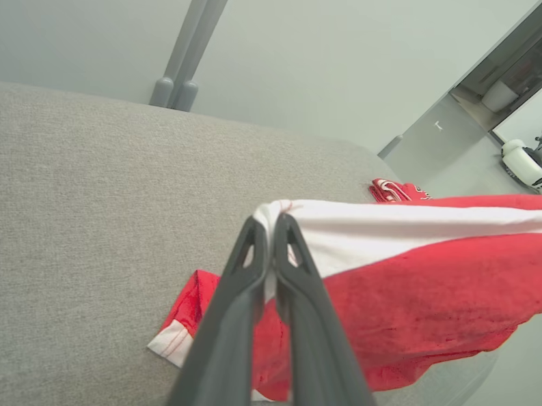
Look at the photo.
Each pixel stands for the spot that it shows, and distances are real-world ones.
Estimate the distance that separates point (53, 321) and point (319, 236).
Roughly 21.7 centimeters.

Camera distance of point (346, 222)?
Maybe 12.8 centimeters.

How far off is point (346, 222) from point (372, 163)?
I get 63.9 centimeters.

Guess how far point (319, 236) is from the lens.
Around 12.4 centimeters.

